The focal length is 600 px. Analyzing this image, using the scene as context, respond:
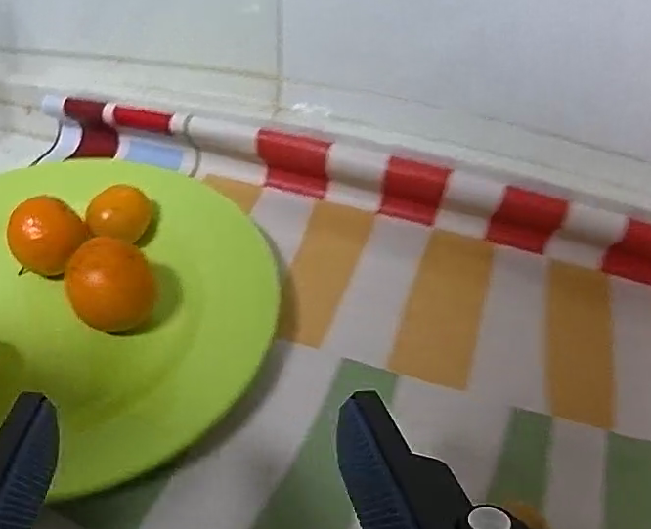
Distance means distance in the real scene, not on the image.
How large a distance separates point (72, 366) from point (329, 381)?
0.360 feet

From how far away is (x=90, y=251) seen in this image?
0.796 feet

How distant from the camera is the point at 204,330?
0.252 metres

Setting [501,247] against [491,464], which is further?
[501,247]

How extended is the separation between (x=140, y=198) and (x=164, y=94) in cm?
9.8

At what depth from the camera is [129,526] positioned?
19.1cm

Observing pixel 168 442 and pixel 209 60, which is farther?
pixel 209 60

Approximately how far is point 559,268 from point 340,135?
5.65 inches

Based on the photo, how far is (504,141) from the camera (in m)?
0.319

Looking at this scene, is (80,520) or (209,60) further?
(209,60)

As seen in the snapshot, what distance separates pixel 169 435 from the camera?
0.204m

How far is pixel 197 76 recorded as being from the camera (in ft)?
1.147

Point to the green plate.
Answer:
(219,341)

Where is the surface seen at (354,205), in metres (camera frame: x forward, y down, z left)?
(0.347, -0.033, -0.017)

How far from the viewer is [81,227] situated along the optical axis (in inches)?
10.72

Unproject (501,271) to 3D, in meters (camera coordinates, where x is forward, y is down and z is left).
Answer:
(0.316, 0.004, -0.096)

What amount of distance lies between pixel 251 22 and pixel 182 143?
86 mm

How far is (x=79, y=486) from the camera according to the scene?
0.182m
